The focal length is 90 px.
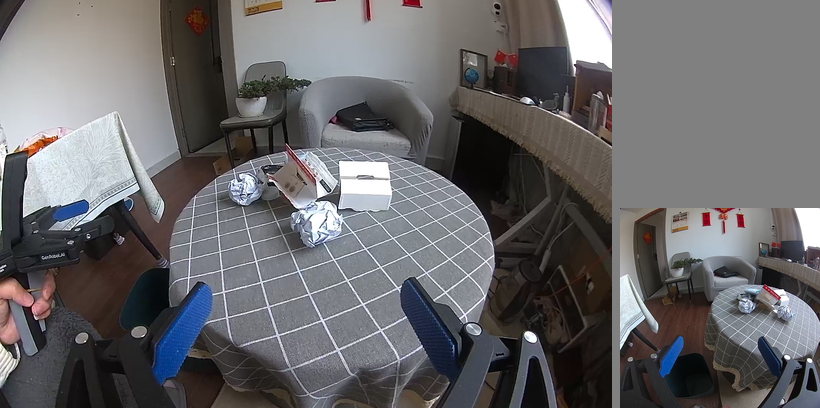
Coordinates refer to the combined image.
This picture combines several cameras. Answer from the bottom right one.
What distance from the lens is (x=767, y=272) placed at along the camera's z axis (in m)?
1.48

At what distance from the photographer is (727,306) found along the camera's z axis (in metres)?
0.35

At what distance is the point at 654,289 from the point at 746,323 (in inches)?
105.48

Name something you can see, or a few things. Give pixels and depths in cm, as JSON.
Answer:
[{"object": "potted plant", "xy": [679, 269], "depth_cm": 125.3}, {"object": "opened red-and-white carton", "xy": [769, 296], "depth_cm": 30.7}, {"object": "grey armchair", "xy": [709, 278], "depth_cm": 107.6}, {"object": "dark green bin", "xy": [691, 375], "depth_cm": 52.8}]

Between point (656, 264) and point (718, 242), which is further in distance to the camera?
point (656, 264)

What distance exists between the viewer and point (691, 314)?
3.939 feet

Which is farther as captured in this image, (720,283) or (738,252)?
(738,252)

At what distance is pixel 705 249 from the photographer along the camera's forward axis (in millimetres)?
1441

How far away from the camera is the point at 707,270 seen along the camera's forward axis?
102.3 centimetres

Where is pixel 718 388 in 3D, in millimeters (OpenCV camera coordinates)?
(-9, 537, 465)

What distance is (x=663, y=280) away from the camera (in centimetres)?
245.5

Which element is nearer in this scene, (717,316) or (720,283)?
(717,316)

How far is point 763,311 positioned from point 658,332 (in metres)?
1.10

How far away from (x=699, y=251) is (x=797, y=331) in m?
1.74

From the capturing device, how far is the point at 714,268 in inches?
58.21

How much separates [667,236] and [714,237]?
881 millimetres

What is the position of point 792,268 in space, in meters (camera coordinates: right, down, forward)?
(0.868, -0.471, 0.803)

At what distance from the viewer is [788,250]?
111.8cm
